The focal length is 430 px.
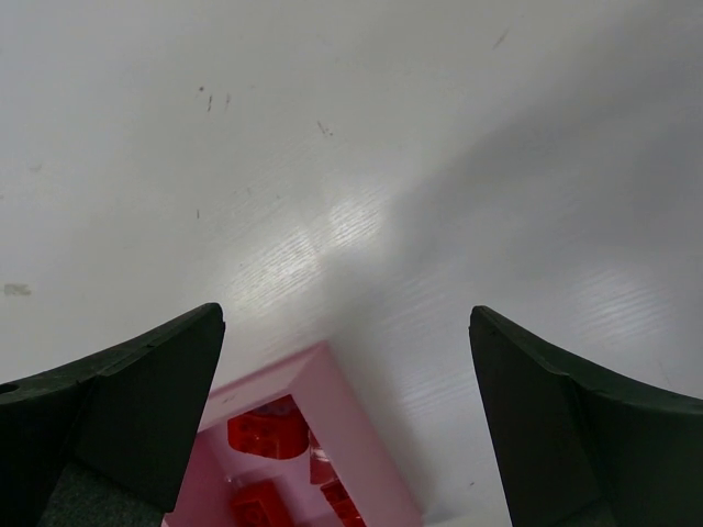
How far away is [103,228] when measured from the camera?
347 millimetres

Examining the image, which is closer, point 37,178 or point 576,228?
point 576,228

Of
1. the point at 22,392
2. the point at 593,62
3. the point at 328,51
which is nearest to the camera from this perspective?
the point at 22,392

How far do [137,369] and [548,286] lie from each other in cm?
25.0

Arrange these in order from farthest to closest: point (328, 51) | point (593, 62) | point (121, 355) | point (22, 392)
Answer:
point (328, 51) → point (593, 62) → point (121, 355) → point (22, 392)

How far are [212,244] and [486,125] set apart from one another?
8.36 inches

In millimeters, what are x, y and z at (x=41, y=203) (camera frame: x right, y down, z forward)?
(-267, -47, 356)

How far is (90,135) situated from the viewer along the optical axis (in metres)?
0.331

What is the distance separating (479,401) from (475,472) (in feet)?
0.195

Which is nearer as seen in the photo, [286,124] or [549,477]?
[549,477]

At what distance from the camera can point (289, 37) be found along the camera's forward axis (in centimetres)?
28.2

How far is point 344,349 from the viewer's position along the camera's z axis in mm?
322

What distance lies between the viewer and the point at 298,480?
0.351 m

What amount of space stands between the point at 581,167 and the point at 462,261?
3.61 inches

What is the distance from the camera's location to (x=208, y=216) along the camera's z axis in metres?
0.323

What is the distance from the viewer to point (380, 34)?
0.269 metres

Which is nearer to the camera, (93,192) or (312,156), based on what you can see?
(312,156)

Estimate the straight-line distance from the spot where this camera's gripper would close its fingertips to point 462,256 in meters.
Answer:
0.157

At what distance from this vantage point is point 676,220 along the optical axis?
0.253m

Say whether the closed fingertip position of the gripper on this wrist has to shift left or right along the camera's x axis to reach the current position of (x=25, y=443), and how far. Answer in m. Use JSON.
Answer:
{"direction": "left", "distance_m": 0.044}

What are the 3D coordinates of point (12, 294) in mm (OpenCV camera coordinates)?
(-315, 31, 385)

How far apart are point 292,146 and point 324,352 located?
0.149 meters

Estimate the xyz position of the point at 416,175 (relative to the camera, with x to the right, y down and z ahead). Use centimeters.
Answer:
(3.6, -5.6, 28.2)

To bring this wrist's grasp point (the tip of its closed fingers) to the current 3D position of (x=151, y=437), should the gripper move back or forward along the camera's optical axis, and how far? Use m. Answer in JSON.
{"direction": "back", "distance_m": 0.048}

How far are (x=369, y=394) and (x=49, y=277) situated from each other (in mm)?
294

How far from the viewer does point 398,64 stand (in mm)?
270

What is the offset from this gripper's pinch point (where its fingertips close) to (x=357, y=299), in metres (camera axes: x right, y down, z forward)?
(0.003, 0.009, 0.161)
